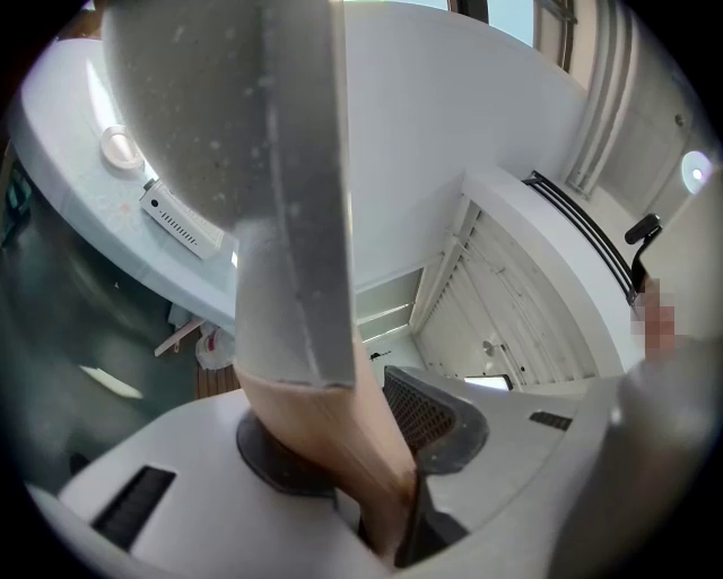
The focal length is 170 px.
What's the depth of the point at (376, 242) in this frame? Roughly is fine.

1.6 meters

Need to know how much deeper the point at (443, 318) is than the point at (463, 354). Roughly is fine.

0.4 meters

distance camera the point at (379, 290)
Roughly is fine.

2.8 meters

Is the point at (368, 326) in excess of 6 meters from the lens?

no

